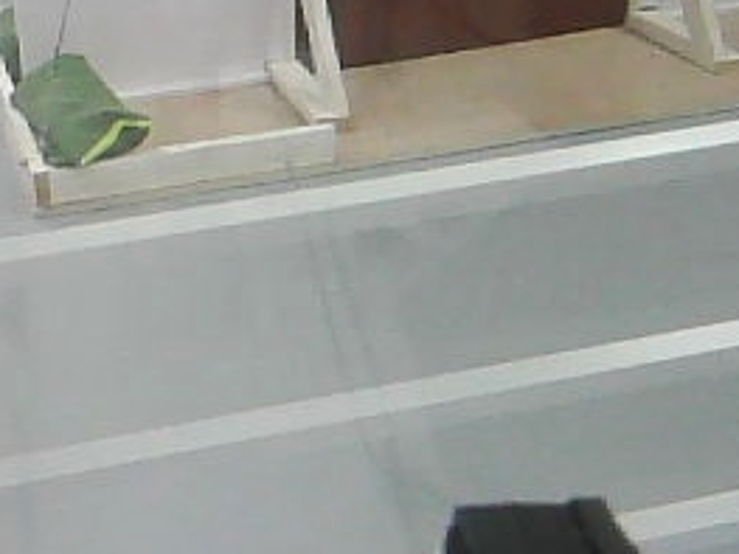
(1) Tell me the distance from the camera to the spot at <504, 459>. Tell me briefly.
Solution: Close to 43.6 centimeters.
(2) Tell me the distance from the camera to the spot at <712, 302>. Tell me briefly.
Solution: Close to 43.2 centimeters.
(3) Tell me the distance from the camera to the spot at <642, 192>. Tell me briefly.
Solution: Close to 40.5 centimeters.
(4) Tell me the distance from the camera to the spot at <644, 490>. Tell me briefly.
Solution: Close to 45.9 centimeters.
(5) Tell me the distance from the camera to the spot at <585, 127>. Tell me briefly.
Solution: Close to 39.8 centimeters.
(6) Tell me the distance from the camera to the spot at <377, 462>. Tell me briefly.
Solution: Close to 41.9 centimeters.
